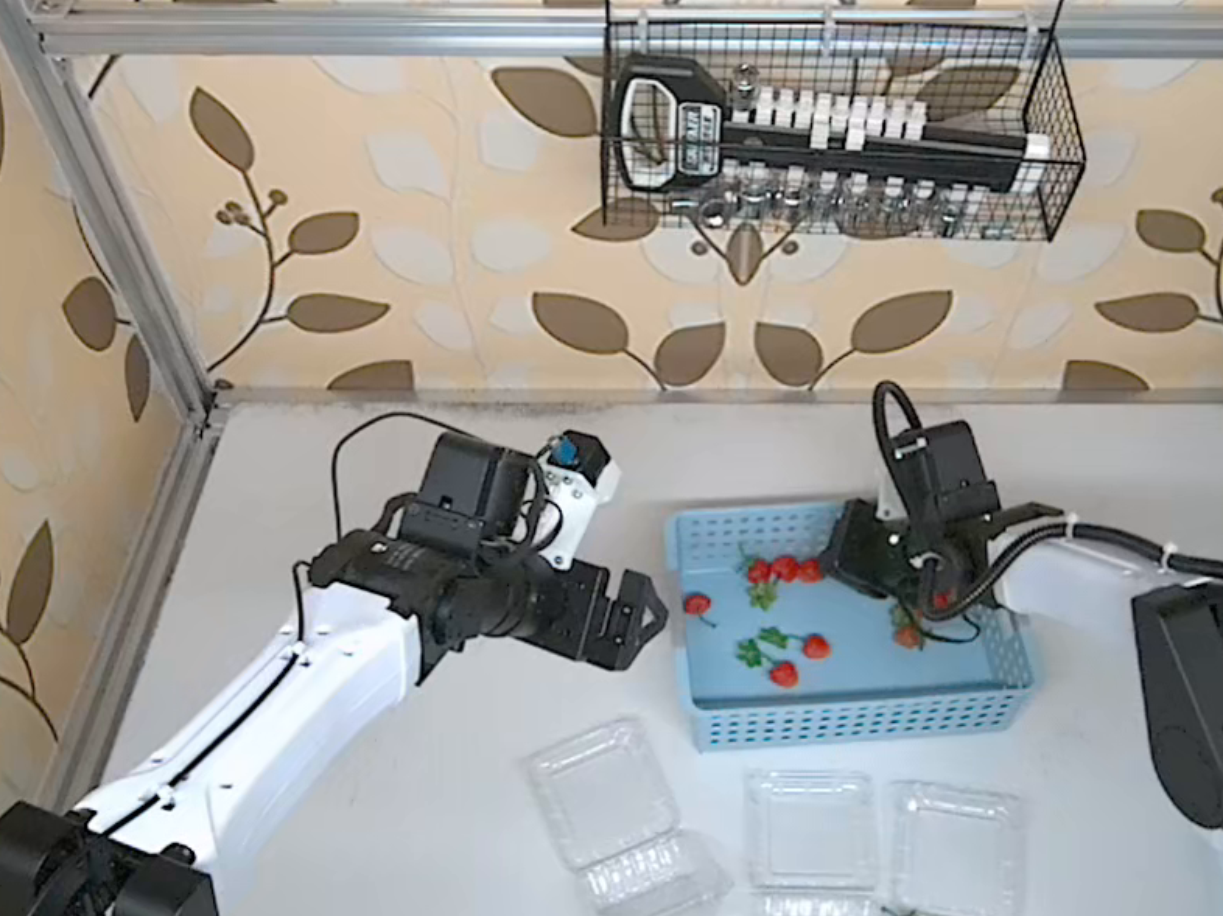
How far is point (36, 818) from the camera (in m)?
0.455
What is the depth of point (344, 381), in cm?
127.2
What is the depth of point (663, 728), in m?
0.972
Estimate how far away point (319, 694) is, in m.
0.534
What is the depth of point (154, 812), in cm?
46.4
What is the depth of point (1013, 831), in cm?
92.1
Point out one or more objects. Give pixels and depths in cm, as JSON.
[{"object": "black white tool set", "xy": [739, 153], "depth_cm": 87.4}]
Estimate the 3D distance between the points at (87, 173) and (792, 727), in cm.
79.8
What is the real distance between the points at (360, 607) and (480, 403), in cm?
68.5
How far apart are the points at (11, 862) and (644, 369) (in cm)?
89.6
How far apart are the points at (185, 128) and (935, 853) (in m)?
0.911
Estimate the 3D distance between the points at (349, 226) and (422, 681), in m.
0.640
